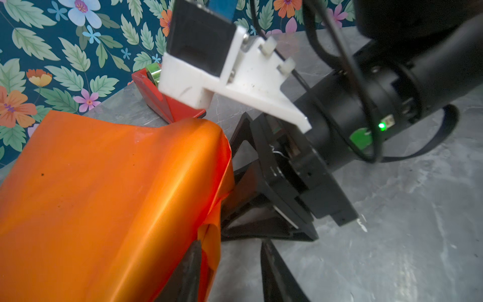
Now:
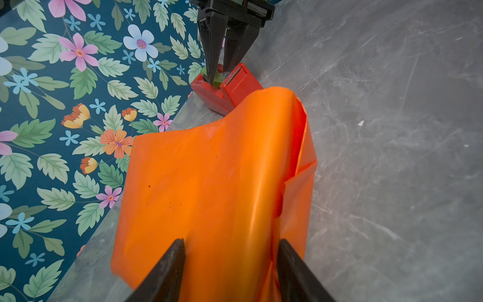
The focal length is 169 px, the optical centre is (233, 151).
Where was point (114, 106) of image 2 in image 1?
[16, 59]
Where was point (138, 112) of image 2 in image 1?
[54, 79]
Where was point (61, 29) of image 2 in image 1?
out of view
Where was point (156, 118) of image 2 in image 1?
[79, 93]
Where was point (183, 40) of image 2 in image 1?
[136, 26]
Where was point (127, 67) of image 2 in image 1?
[53, 23]
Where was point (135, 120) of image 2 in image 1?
[46, 87]
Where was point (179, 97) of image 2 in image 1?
[116, 80]
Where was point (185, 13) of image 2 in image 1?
[145, 1]
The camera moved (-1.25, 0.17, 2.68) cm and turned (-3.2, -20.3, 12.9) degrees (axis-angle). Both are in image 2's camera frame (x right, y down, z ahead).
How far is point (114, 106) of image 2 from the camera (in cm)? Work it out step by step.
In image 1: (16, 59)
Lens distortion: small
With the camera's turn undone = (16, 59) rotated by (3.2, 20.3, -12.9) degrees = (115, 107)
Shift in x = 115 - 114 = 1 px, too small to triangulate
Estimated depth ~ 44.3 cm
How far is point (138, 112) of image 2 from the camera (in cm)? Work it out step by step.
In image 1: (54, 79)
Lens distortion: small
With the camera's turn undone = (54, 79) rotated by (3.2, 20.3, -12.9) degrees = (139, 114)
Shift in y = 114 - 112 = 2 px, too small to triangulate
Estimated depth ~ 47.7 cm
